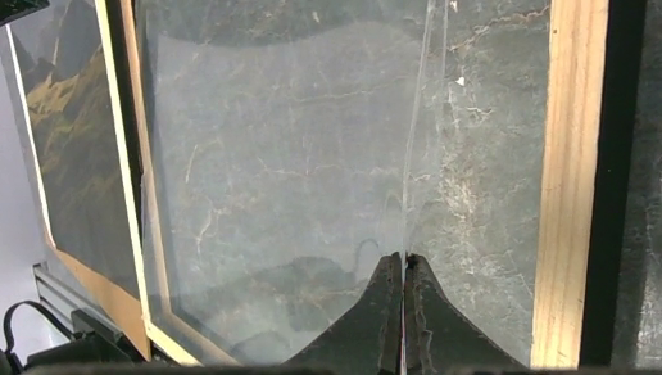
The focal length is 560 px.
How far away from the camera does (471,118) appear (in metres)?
0.178

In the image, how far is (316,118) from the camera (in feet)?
0.803

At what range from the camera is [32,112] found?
63.5 centimetres

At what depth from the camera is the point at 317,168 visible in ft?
0.824

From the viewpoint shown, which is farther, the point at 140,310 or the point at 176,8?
the point at 140,310

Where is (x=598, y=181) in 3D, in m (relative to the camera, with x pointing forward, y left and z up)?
(0.134, -0.069, 0.002)

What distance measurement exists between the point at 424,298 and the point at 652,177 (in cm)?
7.5

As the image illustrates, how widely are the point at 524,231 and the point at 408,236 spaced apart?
5.3 centimetres

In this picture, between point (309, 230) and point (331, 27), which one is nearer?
point (331, 27)

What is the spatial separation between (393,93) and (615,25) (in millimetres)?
91

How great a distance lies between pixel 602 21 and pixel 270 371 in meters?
0.118

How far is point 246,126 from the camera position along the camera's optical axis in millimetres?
294

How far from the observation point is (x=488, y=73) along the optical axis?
0.170m

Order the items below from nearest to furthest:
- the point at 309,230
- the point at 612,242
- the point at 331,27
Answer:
the point at 612,242
the point at 331,27
the point at 309,230

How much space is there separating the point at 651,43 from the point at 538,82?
3.4 cm

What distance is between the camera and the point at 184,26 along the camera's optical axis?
12.89 inches

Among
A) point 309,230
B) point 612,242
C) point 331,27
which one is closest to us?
point 612,242

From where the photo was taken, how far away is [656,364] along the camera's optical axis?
0.463ft

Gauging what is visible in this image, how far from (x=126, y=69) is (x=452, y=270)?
294mm

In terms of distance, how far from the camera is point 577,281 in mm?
142

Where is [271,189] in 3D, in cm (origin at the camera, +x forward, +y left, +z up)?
(28.5, 2.9, -0.1)

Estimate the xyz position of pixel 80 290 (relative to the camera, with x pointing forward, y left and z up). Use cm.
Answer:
(64.1, 26.9, -11.3)
